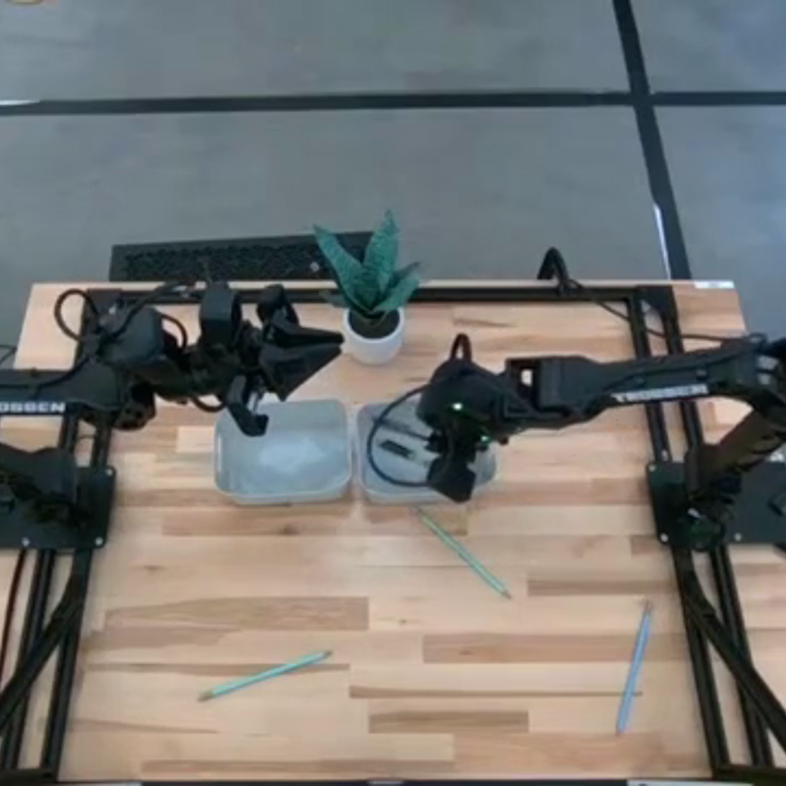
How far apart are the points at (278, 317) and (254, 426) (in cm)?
12.6
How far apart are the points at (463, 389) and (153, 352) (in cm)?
33.3
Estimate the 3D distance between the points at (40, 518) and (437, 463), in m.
0.539
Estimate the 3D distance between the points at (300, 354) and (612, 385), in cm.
32.9
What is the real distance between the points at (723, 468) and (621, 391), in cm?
23.9
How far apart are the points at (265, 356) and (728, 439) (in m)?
0.571
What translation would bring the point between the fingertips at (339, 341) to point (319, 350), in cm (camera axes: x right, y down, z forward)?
-1.9, 0.9, -1.0
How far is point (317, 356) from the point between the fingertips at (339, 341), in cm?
2.7
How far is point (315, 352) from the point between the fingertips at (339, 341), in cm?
2.8
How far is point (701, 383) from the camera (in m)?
0.683
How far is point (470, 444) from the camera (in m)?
0.893
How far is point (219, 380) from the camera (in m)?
0.713
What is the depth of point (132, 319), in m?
0.661
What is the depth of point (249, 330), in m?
0.720
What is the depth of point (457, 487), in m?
0.870
